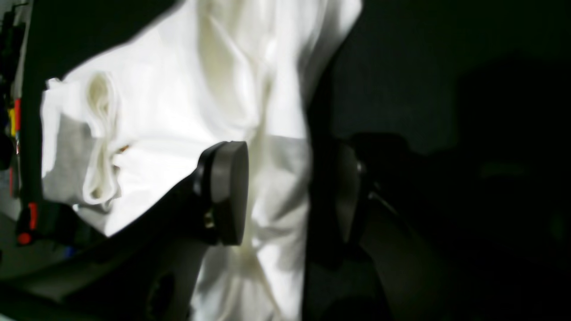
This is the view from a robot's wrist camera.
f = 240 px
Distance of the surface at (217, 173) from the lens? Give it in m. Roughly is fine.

The range from the camera to the surface at (217, 173) is 0.08 m.

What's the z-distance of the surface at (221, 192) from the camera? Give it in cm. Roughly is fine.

In camera coordinates, the surface at (221, 192) has a depth of 8 cm.

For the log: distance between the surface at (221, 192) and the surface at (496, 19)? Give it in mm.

The Euclidean distance from the surface at (221, 192) to the surface at (496, 19) measures 130 mm.

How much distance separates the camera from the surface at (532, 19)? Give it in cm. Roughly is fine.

The estimated depth of the surface at (532, 19) from the camera is 9 cm.

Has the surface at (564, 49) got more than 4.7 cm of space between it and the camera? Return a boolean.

true

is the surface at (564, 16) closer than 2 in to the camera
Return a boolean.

false

